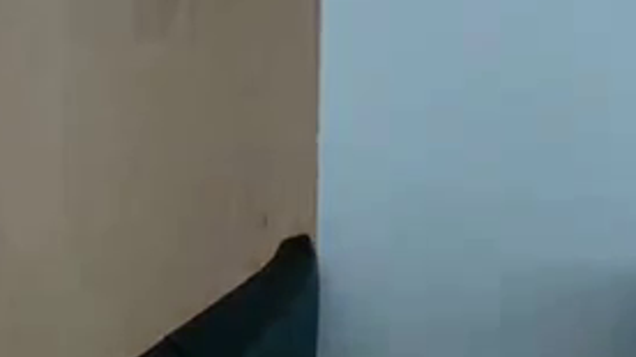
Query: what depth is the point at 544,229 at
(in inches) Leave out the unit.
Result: 4
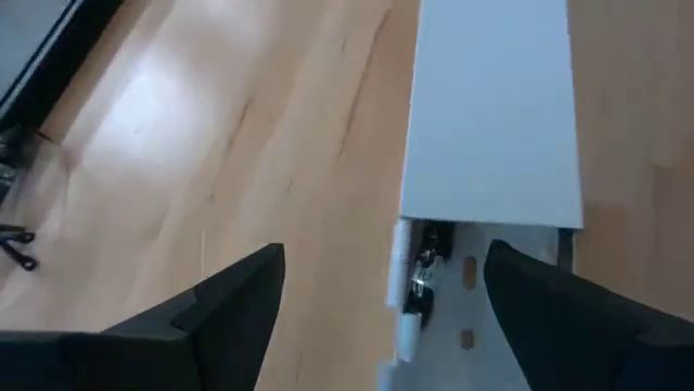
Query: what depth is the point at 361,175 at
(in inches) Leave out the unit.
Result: 7
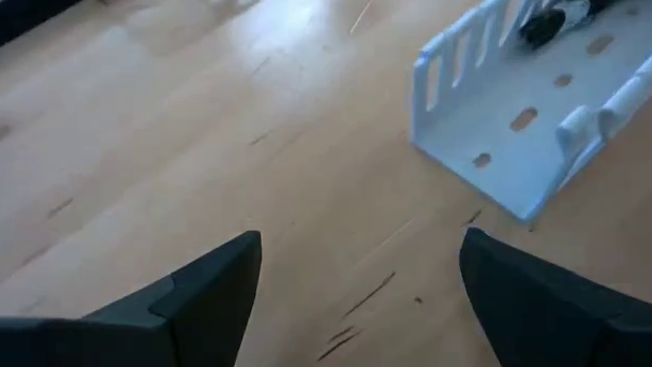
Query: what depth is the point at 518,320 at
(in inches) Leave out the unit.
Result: 3
